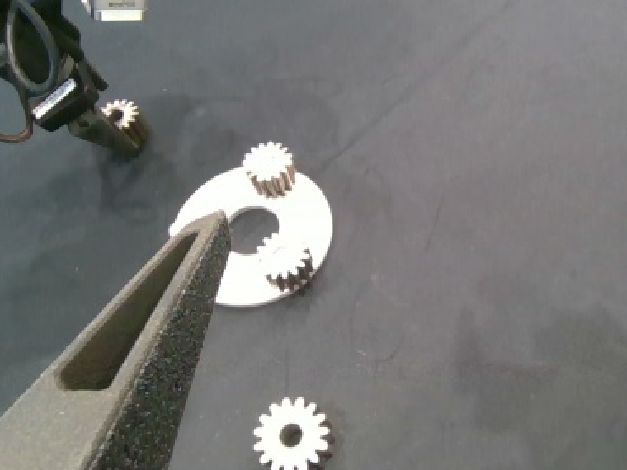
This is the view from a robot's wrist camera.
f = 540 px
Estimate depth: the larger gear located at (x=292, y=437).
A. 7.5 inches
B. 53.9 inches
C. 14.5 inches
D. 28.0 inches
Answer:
C
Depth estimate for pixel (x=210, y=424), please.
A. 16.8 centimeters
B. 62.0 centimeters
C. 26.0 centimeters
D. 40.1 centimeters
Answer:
D
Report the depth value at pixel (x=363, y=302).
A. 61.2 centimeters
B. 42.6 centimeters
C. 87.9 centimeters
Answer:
B
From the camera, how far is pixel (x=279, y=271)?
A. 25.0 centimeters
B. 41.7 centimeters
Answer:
B
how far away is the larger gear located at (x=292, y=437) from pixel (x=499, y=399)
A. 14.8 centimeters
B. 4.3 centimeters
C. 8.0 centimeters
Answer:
A
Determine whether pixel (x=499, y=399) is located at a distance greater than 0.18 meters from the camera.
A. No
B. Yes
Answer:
B
